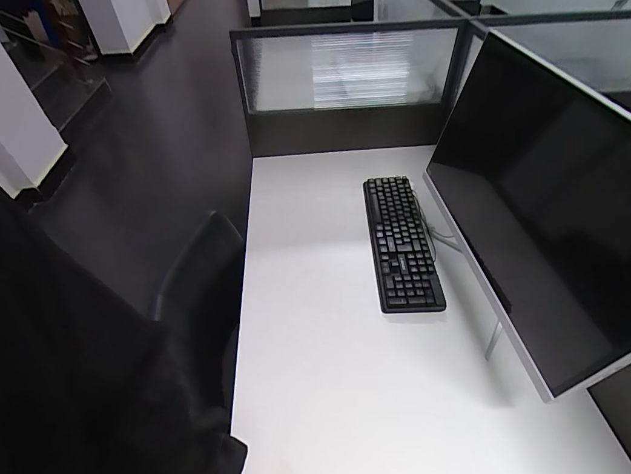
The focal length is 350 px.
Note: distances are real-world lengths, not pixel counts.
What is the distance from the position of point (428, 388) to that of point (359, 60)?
794 mm

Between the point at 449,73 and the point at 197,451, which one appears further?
the point at 449,73

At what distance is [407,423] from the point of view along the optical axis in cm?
59.1

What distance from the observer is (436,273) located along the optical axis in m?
0.735

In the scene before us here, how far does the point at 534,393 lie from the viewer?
0.566 metres

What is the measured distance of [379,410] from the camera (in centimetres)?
60.9

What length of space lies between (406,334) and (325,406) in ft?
0.663

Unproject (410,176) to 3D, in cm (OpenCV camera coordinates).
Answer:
(25.7, -16.3, 93.7)

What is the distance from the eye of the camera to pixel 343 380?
64.8cm

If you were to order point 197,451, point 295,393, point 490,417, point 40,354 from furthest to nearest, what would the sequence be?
point 295,393
point 490,417
point 197,451
point 40,354

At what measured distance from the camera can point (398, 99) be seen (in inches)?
40.16

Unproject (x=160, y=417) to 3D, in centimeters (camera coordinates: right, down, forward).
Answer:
(-13.1, 15.3, 29.2)

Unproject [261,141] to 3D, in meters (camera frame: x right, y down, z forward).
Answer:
(-0.171, -0.301, 1.094)

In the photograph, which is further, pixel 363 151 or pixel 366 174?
pixel 363 151

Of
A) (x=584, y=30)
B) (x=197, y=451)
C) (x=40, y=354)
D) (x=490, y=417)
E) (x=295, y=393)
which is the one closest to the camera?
(x=40, y=354)

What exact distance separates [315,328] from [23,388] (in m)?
0.545

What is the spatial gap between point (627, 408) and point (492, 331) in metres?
0.254

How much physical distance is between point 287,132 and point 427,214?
1.596 ft

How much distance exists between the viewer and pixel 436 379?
24.32 inches

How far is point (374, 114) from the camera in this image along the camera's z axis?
1038 mm

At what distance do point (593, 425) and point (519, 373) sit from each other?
0.365 feet

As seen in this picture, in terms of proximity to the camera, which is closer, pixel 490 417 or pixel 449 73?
pixel 490 417

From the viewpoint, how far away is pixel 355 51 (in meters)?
0.881
